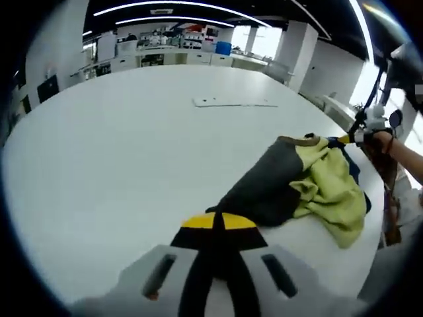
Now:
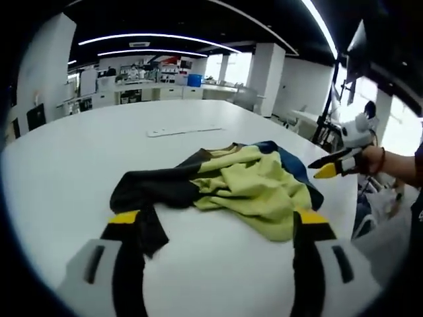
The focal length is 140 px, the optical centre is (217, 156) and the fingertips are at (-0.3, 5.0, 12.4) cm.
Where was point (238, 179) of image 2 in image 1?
[331, 184]
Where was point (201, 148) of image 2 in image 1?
[281, 136]
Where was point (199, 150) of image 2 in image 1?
[278, 138]
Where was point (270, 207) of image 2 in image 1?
[351, 215]
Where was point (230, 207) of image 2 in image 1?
[319, 214]
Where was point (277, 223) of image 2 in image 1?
[349, 230]
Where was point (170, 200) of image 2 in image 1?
[276, 207]
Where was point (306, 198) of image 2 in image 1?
[364, 205]
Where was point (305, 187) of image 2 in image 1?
[364, 194]
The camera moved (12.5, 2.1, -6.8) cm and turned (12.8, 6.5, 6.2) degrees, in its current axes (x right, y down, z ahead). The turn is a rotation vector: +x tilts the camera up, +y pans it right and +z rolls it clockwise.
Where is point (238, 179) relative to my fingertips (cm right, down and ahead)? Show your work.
Same point in image 1: (331, 184)
Lens distortion: too large to triangulate
Depth: about 24.2 cm
Right of the camera: about 3.8 cm
Down from the camera: about 4.2 cm
From the fingertips = (right, down, depth) - fingertips = (3.8, 4.2, 24.2) - (-0.3, 5.0, 12.4) = (4.1, -0.8, 11.8) cm
Between the fingers? no
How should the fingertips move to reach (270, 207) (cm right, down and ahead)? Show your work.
Same point in image 1: (351, 215)
Lens distortion: too large to triangulate
Depth: about 19.7 cm
Right of the camera: about 8.4 cm
Down from the camera: about 8.0 cm
From the fingertips = (right, down, depth) - fingertips = (8.4, 8.0, 19.7) - (-0.3, 5.0, 12.4) = (8.7, 3.0, 7.3) cm
Between the fingers? no
